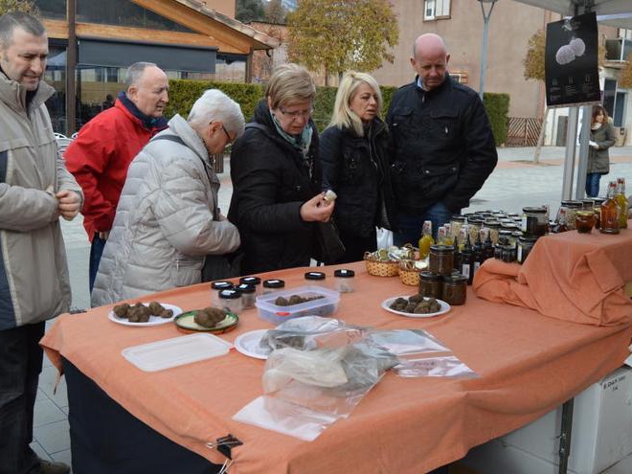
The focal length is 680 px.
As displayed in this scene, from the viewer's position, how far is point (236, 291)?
229 centimetres

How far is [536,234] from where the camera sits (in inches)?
103

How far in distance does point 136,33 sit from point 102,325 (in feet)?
44.4

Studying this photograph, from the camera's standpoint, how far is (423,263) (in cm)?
272

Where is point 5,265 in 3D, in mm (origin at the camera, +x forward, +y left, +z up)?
(2437, 1088, -101)

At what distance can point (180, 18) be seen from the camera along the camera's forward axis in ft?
48.0

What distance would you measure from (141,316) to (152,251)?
1.57 ft

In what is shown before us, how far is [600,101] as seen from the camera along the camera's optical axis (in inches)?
158

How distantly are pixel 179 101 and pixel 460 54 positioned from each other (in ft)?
48.8

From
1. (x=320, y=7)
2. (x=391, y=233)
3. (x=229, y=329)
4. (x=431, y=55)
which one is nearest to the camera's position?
(x=229, y=329)

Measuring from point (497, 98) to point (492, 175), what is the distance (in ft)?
26.3

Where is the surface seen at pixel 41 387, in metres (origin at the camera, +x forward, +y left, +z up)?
(3.74, 1.48, -0.81)

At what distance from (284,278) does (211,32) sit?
43.5 ft

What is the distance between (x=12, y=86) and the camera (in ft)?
7.88

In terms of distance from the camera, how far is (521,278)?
241cm

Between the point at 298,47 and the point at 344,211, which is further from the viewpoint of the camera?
the point at 298,47

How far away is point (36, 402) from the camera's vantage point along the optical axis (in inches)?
139

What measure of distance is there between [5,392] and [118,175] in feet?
4.51

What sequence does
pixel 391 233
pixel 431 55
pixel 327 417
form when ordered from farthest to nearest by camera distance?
pixel 391 233 → pixel 431 55 → pixel 327 417

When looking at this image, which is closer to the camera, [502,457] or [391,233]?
[502,457]

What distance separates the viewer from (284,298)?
7.39 feet

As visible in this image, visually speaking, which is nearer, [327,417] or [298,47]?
[327,417]

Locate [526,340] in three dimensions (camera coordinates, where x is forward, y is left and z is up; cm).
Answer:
(207, -64, -32)
